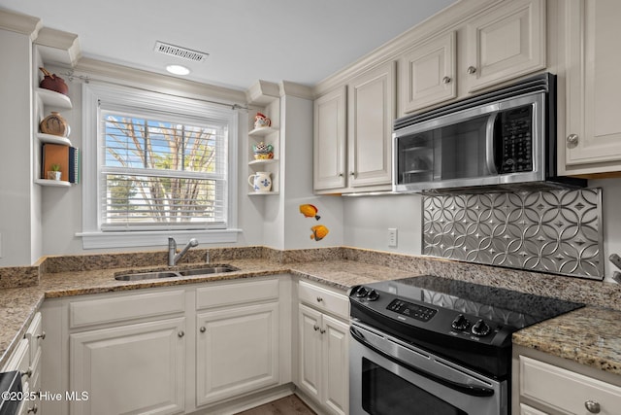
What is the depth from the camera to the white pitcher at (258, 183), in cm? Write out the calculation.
Opposite edges: (248, 182), (272, 182)
Actual size across the view: about 18.9 cm
Size in the image = 272 - 248 = 24 px
Focal length: about 360 px
Distance = focal length * actual size / size in the image = 360 * 18.9 / 24 = 283.5 cm
